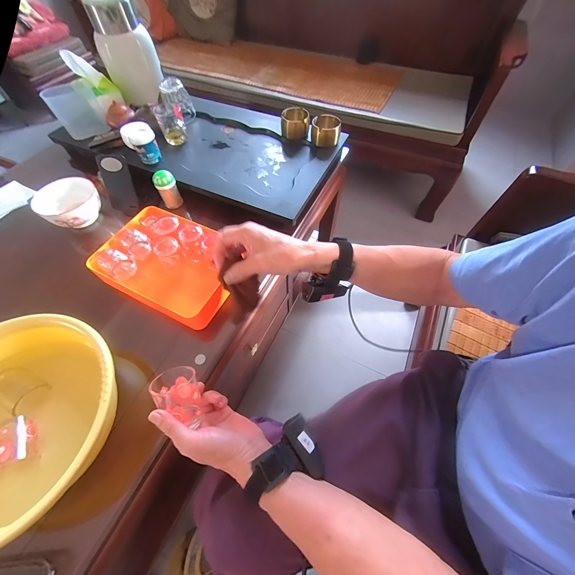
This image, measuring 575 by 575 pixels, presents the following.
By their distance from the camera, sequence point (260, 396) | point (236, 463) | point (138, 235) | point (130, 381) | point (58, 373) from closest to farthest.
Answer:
point (236, 463)
point (58, 373)
point (130, 381)
point (138, 235)
point (260, 396)

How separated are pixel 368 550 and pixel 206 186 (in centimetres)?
68.5

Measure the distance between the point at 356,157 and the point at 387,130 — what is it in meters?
0.212

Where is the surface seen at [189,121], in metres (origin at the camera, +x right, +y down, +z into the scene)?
(-0.298, -0.503, 0.811)

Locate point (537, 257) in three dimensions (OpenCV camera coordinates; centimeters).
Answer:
(23.5, -2.8, 25.1)

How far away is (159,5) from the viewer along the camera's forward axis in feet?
4.808

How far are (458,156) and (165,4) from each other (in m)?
1.757

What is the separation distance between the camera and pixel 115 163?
0.584 m

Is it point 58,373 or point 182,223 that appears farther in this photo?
point 182,223

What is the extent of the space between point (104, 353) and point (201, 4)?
6.449 ft

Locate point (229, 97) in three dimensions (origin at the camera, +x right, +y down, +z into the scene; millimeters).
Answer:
(-290, -945, 1333)

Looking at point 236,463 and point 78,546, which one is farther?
point 78,546

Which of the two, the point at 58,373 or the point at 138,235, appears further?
the point at 138,235

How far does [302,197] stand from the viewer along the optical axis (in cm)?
64.1

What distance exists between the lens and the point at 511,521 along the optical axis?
0.236 metres

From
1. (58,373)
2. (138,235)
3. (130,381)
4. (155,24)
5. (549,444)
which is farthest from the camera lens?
(155,24)

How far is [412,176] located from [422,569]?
4.397 ft

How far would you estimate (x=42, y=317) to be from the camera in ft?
1.408

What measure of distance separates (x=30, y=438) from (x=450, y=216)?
161.1cm

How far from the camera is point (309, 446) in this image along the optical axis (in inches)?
13.13

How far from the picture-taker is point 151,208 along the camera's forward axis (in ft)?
1.956

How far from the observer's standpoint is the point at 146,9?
57.52 inches

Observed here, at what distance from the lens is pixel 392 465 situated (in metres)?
0.357
